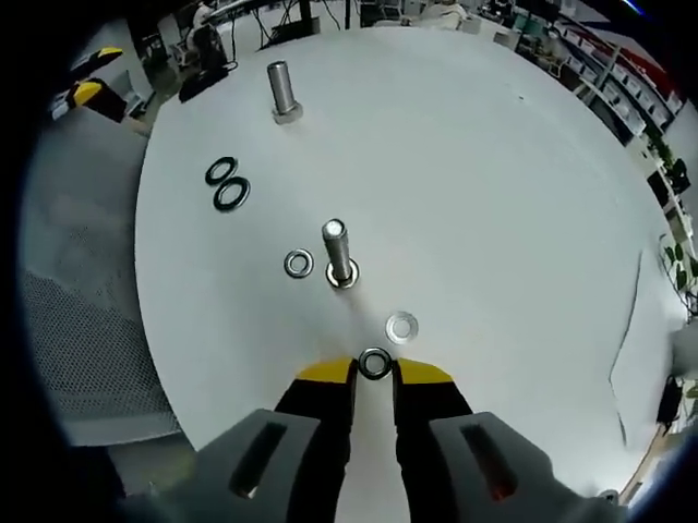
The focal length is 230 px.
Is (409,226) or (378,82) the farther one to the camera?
(378,82)

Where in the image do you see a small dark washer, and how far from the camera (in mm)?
(375, 363), 122 mm

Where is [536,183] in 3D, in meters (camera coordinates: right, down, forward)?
(0.174, -0.078, 0.179)

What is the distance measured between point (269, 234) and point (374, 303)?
8.5 centimetres

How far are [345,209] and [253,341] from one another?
0.11 metres

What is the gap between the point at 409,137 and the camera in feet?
0.62

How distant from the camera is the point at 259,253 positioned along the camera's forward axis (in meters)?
0.14

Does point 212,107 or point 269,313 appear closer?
point 269,313

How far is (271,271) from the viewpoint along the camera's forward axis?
0.14 m

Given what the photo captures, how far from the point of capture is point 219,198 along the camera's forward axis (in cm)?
16.2

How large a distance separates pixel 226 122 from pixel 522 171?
1.120 feet

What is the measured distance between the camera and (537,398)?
11.0 cm

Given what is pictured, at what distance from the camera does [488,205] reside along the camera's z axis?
0.16 m

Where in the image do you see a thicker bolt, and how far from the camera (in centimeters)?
(281,89), 16.5 centimeters

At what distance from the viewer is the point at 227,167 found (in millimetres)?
175

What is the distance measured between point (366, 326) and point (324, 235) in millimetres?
69

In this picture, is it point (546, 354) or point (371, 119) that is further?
point (371, 119)

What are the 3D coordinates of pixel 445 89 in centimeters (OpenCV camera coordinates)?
(10.8, -23.0, 23.6)

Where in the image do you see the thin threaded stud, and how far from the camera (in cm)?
(338, 251), 9.2 cm

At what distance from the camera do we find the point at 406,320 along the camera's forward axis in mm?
131
